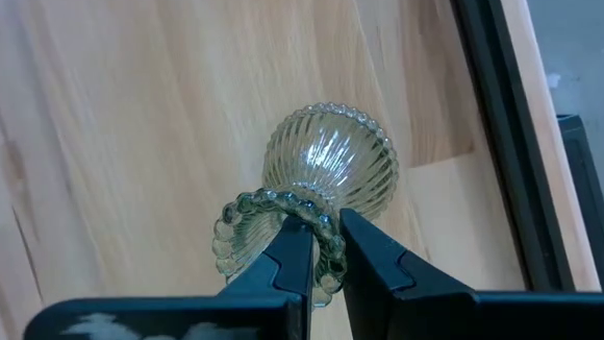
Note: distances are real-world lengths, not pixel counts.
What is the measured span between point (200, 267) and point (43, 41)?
0.172 meters

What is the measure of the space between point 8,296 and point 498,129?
394 millimetres

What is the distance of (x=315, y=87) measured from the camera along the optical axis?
18.6 centimetres

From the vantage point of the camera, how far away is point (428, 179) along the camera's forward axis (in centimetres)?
22.3

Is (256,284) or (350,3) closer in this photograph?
(256,284)

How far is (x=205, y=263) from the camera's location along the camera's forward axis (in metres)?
0.202

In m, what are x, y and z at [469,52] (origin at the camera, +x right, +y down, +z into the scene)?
(0.105, -0.073, 0.211)

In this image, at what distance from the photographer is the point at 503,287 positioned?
0.221 metres

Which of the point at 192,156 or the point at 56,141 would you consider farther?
the point at 56,141

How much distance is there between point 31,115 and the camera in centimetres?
26.3

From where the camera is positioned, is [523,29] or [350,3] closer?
[350,3]

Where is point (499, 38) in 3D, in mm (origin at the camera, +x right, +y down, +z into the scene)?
(116, -78, 198)

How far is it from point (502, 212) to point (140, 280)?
0.234m

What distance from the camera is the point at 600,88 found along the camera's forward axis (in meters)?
0.945

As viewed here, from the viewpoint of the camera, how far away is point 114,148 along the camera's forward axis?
0.206 m

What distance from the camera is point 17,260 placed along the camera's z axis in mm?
274

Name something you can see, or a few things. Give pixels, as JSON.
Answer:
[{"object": "pale grey-green ribbed glass holder", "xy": [330, 155]}]

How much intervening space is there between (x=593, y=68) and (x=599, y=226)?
63.0 centimetres
